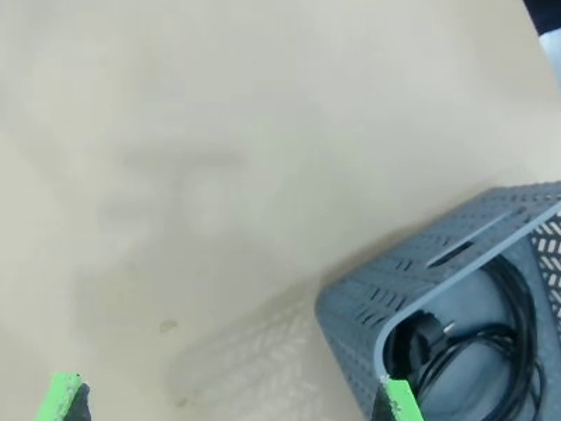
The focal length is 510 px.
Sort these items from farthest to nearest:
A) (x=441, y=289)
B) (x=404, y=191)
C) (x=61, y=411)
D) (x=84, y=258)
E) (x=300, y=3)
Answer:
(x=404, y=191), (x=300, y=3), (x=84, y=258), (x=441, y=289), (x=61, y=411)

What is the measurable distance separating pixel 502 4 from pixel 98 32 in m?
0.342

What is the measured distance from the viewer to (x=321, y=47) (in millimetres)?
367

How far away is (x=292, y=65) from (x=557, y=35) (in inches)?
61.40

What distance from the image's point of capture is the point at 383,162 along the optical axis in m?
0.381

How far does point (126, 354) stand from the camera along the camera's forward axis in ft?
1.103

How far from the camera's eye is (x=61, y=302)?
0.325 meters

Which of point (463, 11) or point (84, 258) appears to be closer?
point (84, 258)

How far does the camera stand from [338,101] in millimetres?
371

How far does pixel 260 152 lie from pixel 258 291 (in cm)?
9.8

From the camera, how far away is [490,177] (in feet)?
1.334

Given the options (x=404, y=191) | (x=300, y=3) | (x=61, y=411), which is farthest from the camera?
(x=404, y=191)

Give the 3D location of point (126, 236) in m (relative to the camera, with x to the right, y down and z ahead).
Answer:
(-0.104, 0.017, 0.336)

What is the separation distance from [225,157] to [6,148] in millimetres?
154

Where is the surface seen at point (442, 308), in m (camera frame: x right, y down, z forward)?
(0.131, 0.078, 0.393)

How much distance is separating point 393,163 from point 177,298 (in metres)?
0.189

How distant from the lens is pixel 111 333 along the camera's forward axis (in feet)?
1.094

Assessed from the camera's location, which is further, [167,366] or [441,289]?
[167,366]

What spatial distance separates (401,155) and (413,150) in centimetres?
1.1

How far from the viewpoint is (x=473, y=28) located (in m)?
0.400

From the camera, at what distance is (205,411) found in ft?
1.151

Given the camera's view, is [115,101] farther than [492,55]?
No

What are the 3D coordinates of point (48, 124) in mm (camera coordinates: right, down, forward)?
(-157, -61, 320)
